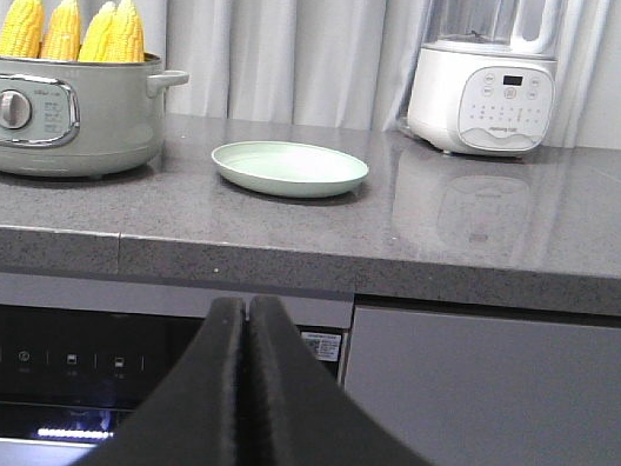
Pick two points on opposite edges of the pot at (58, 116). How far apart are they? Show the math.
Physical size ≈ 12.3 cm
Endpoints: (54, 175), (63, 61)
Apparent size = √((63 - 54)² + (175 - 61)²) = 114 px
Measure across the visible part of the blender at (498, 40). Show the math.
Physical size ≈ 21.4 cm
Endpoints: (426, 29), (556, 49)
Apparent size = √((556 - 426)² + (49 - 29)²) = 132 px
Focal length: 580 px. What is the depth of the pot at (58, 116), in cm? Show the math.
Depth = focal length · physical size / apparent size = 580 · 12.3 / 114 = 62.6 cm
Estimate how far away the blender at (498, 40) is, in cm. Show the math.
Depth = focal length · physical size / apparent size = 580 · 21.4 / 132 = 94.0 cm
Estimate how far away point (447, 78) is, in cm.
94.5
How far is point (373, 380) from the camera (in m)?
0.588
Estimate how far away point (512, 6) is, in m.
0.951
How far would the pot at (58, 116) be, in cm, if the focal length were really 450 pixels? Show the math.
Depth = focal length · physical size / apparent size = 450 · 12.3 / 114 = 48.6 cm
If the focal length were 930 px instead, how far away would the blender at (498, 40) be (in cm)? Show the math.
Depth = focal length · physical size / apparent size = 930 · 21.4 / 132 = 150.8 cm
